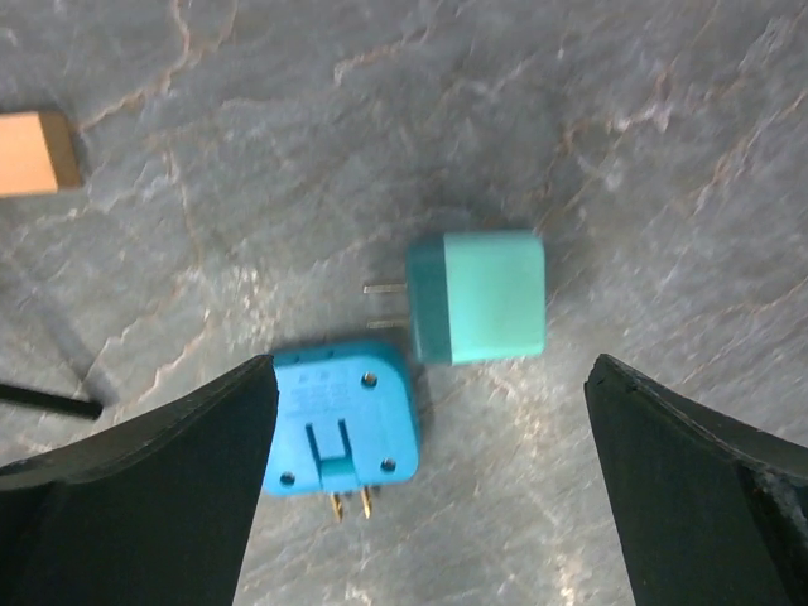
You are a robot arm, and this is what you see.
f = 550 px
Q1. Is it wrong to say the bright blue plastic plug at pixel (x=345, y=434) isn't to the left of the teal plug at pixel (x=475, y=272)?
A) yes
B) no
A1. A

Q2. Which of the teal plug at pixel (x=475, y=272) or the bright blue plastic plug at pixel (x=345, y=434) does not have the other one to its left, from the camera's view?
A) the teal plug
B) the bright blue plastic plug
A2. B

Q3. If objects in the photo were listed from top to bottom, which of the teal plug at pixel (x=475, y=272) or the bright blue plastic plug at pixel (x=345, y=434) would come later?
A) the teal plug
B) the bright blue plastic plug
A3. B

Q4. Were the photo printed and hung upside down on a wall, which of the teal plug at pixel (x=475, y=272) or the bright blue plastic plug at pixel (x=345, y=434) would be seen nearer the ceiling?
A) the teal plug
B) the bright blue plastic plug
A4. B

